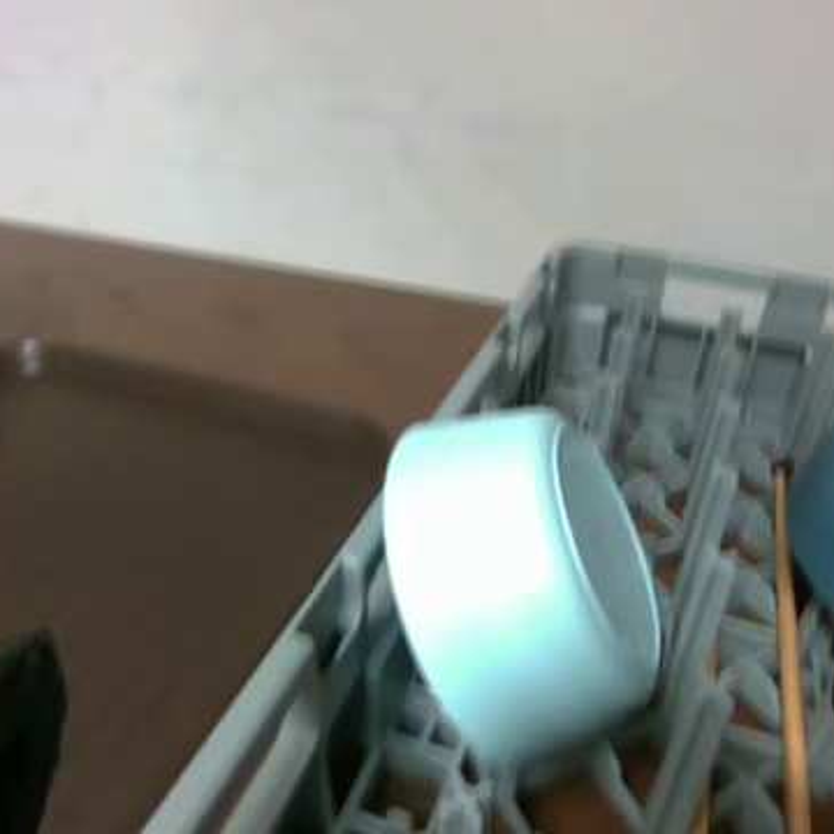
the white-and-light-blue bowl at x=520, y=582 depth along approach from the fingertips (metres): 0.097
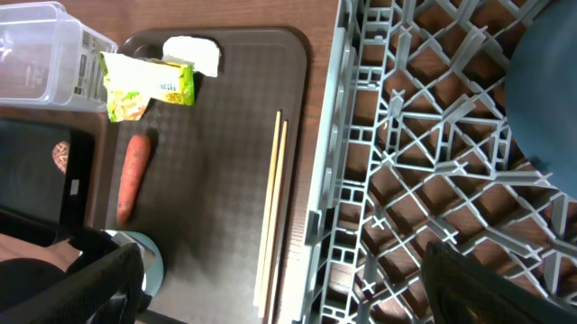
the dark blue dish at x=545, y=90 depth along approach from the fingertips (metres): 0.141
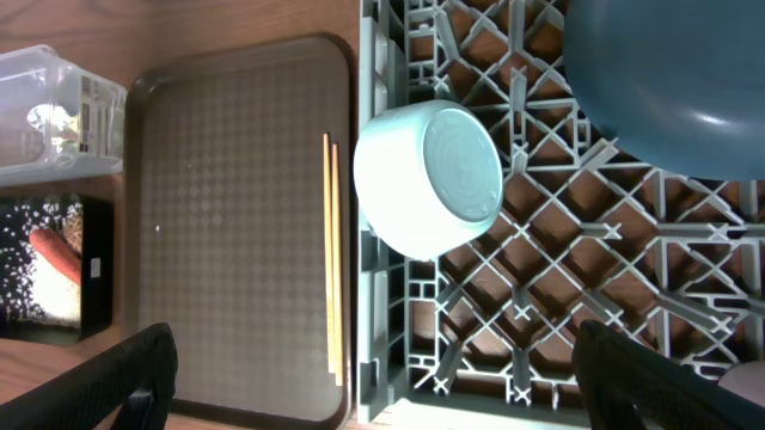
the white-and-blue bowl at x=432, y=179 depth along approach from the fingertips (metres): 0.161
